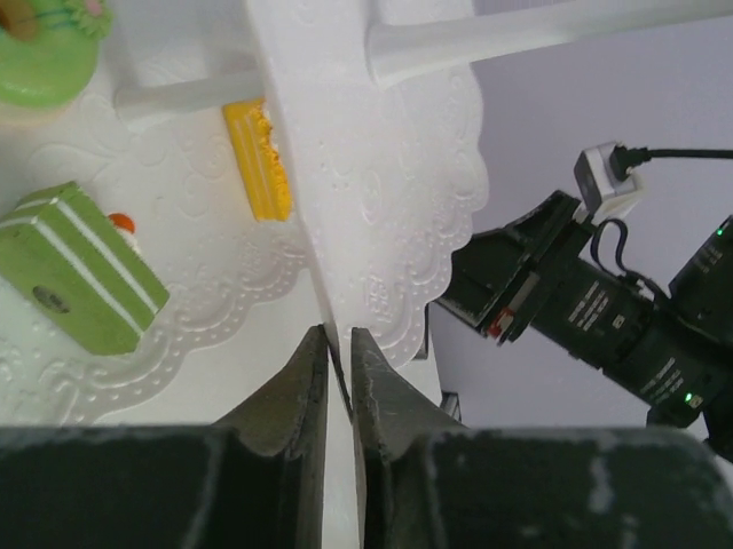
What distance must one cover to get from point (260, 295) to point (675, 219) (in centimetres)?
46.0

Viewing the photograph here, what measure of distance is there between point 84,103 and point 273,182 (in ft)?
0.362

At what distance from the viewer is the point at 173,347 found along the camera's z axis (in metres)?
0.236

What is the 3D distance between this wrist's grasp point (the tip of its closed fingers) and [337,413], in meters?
0.269

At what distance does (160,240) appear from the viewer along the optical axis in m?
0.236

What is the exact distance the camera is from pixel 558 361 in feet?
2.179

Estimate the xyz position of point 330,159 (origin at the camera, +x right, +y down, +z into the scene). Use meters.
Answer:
(-0.010, -0.032, 0.135)

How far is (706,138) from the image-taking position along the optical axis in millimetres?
489

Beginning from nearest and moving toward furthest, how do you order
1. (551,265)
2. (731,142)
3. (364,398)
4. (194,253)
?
(364,398)
(194,253)
(551,265)
(731,142)

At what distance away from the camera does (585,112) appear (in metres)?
0.518

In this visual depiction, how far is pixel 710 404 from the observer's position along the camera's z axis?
29.0 centimetres

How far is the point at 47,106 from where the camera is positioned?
0.166 meters

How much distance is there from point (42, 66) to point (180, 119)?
0.089 metres

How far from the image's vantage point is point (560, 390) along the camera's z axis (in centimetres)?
68.2

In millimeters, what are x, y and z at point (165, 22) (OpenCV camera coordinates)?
(-100, -125, 238)

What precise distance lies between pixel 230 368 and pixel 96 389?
0.095 m

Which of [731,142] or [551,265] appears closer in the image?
[551,265]

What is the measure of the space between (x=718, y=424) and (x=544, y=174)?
1.100 ft

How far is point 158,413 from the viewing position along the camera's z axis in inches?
9.25

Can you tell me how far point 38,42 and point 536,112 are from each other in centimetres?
48.6

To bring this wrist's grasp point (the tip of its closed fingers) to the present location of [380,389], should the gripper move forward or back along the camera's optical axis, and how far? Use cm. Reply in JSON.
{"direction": "back", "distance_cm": 5.6}

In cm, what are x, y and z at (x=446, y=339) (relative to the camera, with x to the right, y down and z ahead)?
(11.3, 9.3, 71.1)

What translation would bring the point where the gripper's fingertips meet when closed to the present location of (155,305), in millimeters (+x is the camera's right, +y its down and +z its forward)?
(-77, -6, 45)

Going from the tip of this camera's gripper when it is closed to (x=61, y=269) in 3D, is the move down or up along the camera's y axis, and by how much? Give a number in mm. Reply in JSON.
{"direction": "up", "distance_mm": 20}

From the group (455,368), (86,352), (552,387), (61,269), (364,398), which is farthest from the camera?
(455,368)

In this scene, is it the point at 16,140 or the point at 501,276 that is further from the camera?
the point at 501,276

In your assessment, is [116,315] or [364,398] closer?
[364,398]
